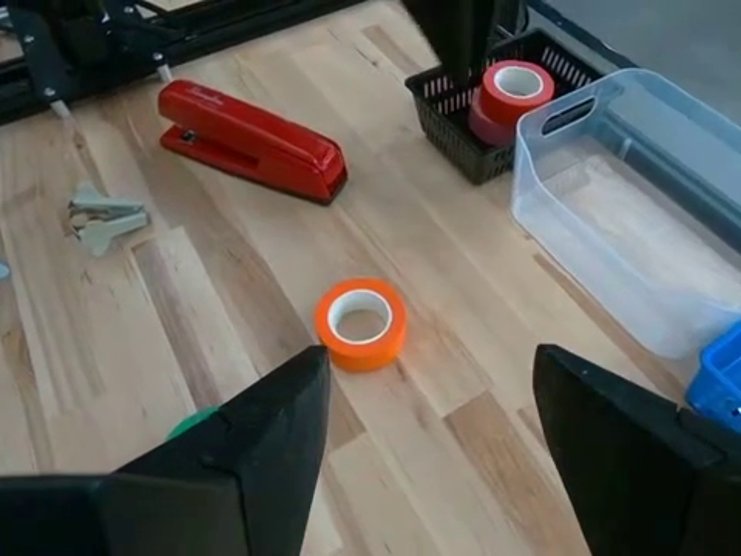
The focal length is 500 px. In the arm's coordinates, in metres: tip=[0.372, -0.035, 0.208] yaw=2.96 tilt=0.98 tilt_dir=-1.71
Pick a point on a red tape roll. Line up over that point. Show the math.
Red tape roll: pixel (510, 90)
Where the gripper would land: (437, 532)
Error right in the picture ≈ 0.084 m
Error up in the picture ≈ 0.351 m
Picture right, in the arm's axes = (cos(yaw), sin(yaw)) = (cos(2.96), sin(2.96)) = (-0.984, 0.181)
Picture up, in the arm's axes = (-sin(yaw), cos(yaw)) = (-0.181, -0.984)
Move = error right × picture right + error up × picture up = 0.084 × (-0.984, 0.181) + 0.351 × (-0.181, -0.984) = (-0.146, -0.330) m
Target = tip + move = (0.372, -0.035) + (-0.146, -0.330) = (0.226, -0.365) m
Distance to move = √((-0.146)² + (-0.330)²) = 0.361 m
Lined up already (within 0.02 m)? 0.361 ≥ 0.02, so no
